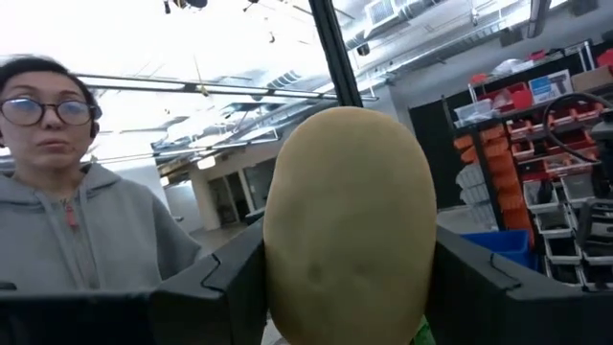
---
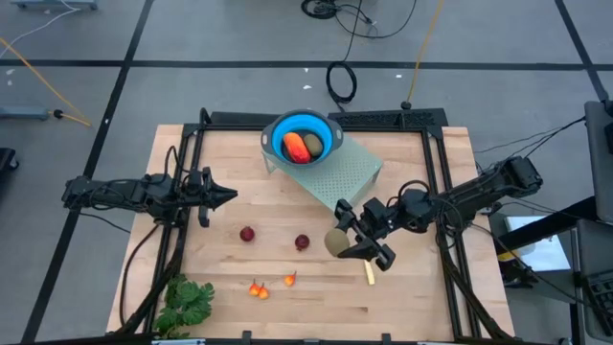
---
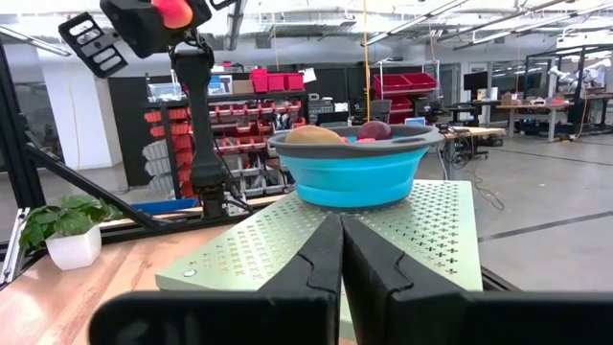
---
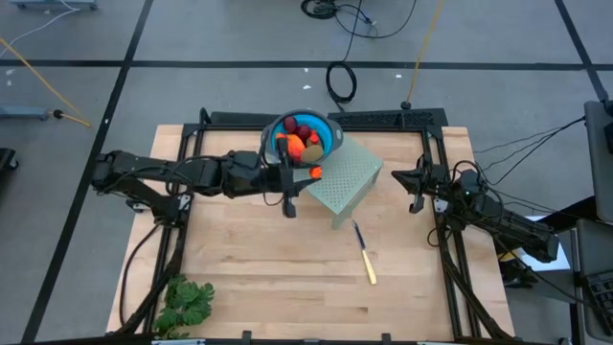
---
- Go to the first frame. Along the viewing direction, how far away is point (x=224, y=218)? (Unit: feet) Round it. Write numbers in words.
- sixteen feet
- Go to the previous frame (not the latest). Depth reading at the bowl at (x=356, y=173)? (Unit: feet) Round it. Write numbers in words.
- one foot
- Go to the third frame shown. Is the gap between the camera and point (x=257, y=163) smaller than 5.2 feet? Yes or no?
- no
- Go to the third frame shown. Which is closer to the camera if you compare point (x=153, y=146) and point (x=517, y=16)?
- point (x=153, y=146)
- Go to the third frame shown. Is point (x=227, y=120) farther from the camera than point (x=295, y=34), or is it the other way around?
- point (x=295, y=34)
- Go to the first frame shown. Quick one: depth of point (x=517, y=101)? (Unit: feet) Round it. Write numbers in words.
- six feet
